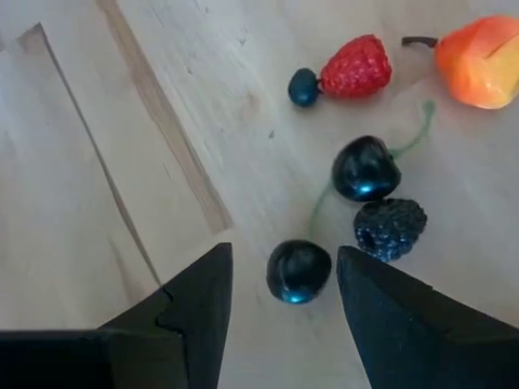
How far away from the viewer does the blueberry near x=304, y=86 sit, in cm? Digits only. 14.5
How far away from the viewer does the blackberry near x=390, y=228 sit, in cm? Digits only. 12.5
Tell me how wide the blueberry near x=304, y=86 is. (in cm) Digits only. 1.3
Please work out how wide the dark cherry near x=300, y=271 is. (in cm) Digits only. 2.2
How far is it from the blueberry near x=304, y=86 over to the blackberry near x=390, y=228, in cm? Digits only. 6.7
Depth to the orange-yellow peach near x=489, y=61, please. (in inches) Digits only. 4.7
